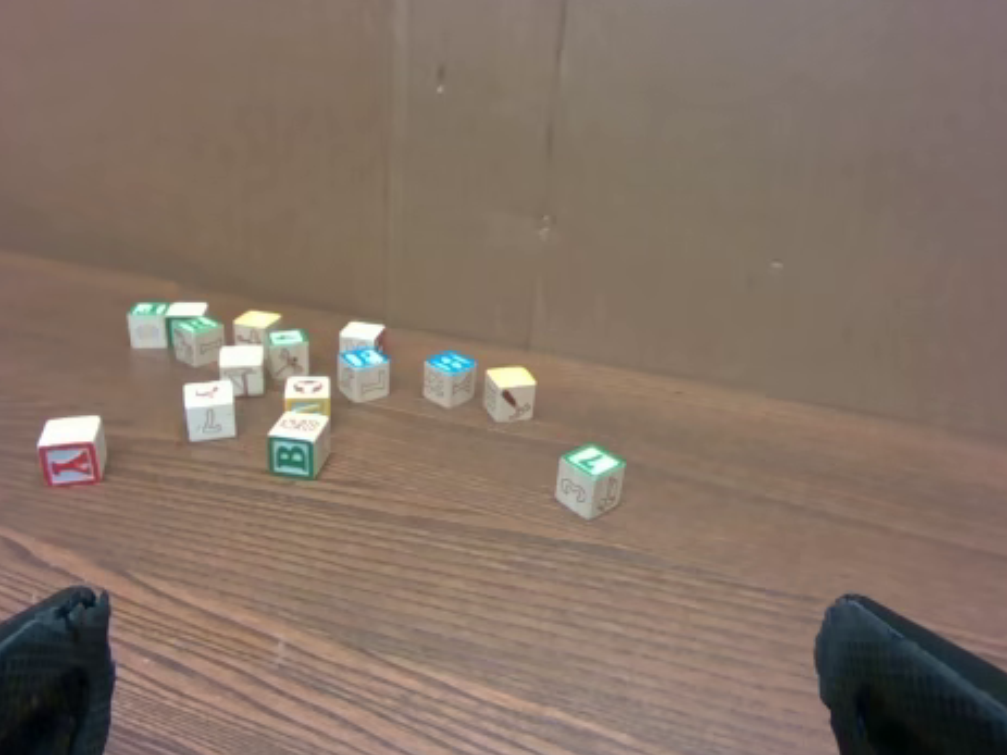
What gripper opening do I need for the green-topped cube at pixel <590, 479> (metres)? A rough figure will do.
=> 0.04 metres.
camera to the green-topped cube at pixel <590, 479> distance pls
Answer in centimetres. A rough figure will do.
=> 42 centimetres.
